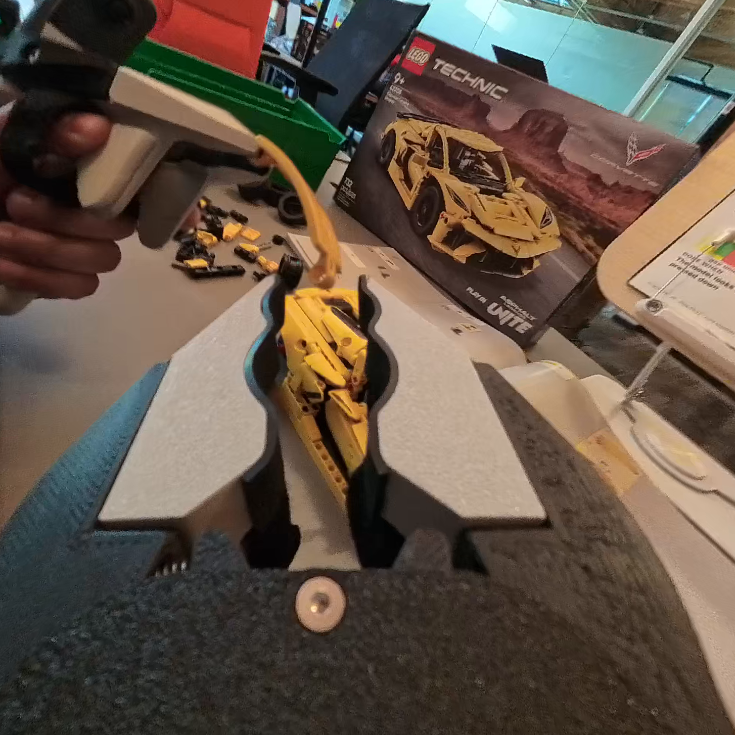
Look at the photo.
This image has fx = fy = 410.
Which one is farther, camera-wise: the spot at 186,408 or the spot at 351,242? Use a full sentence.
Between the spot at 186,408 and the spot at 351,242, the one lying at greater depth is the spot at 351,242.
Which one is farther, camera-wise: the spot at 240,7 or the spot at 444,623? Use a full sentence.
Between the spot at 240,7 and the spot at 444,623, the one lying at greater depth is the spot at 240,7.
Which one is farther, camera-wise: the spot at 680,505 or the spot at 644,357? Use a full sentence.
Between the spot at 680,505 and the spot at 644,357, the one lying at greater depth is the spot at 644,357.
How far into the scene is the spot at 592,218, counting from the camera? Use a full sentence.
Relative to the camera, the spot at 592,218 sits at a depth of 461 mm.
what's the real distance the spot at 444,623 to the spot at 186,408
Use a full sentence.
The vector from the spot at 444,623 to the spot at 186,408 has a length of 58 mm.
how far is it the spot at 680,505 to the spot at 592,218
Use a full sentence.
The 3D distance between the spot at 680,505 and the spot at 592,218 comes to 295 mm.
